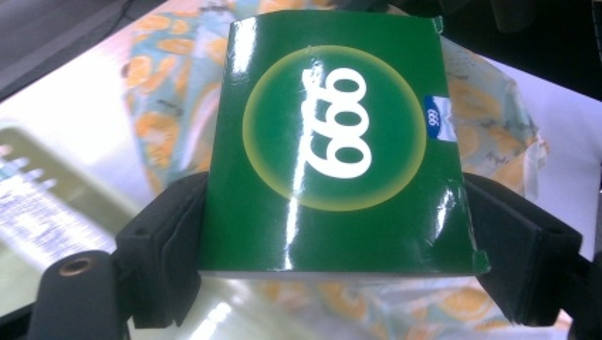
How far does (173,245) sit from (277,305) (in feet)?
0.611

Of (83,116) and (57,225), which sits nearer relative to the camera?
(57,225)

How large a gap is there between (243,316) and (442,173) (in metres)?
0.202

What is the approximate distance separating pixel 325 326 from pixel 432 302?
0.287 ft

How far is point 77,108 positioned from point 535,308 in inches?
16.38

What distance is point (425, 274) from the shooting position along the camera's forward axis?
0.068 meters

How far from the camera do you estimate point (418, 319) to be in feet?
0.771

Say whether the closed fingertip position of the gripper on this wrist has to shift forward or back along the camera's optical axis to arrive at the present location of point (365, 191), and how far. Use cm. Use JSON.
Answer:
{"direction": "back", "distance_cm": 4.1}

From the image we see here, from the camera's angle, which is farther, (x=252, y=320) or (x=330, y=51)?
(x=252, y=320)

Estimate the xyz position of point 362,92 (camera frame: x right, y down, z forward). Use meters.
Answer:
(0.016, -0.021, 0.082)

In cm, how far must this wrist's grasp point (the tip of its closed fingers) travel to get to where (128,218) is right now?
13.1

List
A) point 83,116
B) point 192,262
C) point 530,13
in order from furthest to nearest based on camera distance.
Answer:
point 83,116 > point 530,13 > point 192,262

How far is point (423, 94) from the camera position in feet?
0.272

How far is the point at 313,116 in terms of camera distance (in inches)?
3.13

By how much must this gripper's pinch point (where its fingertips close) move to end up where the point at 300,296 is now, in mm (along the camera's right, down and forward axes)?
(-10, 89, 121)

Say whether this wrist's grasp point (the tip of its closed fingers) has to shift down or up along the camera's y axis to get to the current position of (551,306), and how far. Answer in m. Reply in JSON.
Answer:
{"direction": "down", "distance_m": 0.021}

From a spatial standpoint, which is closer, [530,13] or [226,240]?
[226,240]

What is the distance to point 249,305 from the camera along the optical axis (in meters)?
0.230

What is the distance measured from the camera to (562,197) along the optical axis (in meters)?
0.299

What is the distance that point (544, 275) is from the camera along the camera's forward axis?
63mm

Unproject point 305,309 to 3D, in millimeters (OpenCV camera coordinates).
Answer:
(3, 105, 230)

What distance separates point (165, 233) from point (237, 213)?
0.055 feet

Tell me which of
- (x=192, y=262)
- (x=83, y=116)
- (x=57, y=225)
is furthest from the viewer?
(x=83, y=116)

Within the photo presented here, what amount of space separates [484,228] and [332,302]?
183 millimetres

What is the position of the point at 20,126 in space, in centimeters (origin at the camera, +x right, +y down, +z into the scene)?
(-19.4, -3.0, 21.1)

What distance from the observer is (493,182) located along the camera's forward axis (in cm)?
8.2

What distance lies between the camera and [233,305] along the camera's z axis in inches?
9.10
